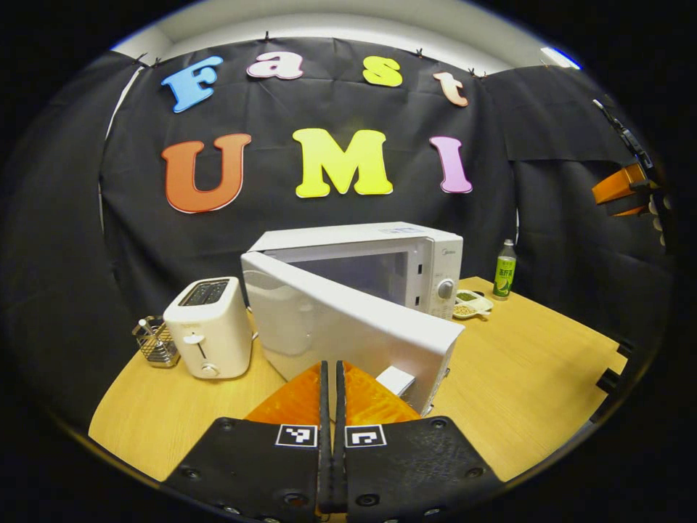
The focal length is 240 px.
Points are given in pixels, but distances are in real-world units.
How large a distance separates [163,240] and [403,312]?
760 mm

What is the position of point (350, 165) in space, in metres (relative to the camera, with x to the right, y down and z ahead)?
(0.009, -0.374, 0.739)

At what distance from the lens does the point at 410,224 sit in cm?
58.7

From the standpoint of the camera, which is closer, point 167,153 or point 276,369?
point 276,369

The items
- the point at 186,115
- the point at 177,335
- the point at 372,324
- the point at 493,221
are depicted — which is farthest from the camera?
the point at 493,221

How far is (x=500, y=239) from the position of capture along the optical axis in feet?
3.088

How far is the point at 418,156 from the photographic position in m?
0.778

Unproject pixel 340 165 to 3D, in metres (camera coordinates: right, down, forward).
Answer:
(-0.023, -0.370, 0.729)

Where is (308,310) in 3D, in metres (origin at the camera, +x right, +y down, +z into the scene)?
(-0.034, 0.047, 0.189)

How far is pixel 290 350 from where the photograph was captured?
0.252 metres

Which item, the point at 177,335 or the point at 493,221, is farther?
the point at 493,221

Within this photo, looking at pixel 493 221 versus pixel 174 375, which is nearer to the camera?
pixel 174 375

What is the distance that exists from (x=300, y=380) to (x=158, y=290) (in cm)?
78.1

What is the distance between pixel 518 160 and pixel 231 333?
1290 millimetres

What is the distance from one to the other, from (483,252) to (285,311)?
3.247ft

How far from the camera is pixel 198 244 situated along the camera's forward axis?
0.614 m

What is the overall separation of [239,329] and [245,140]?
64.8cm

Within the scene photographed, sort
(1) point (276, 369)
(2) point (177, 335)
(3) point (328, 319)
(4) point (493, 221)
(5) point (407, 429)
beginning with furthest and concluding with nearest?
1. (4) point (493, 221)
2. (1) point (276, 369)
3. (2) point (177, 335)
4. (3) point (328, 319)
5. (5) point (407, 429)

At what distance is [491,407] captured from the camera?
0.238 m

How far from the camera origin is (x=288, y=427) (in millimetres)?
62

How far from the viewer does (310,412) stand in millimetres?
81

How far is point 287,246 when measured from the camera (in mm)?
361

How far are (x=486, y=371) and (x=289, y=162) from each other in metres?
0.820
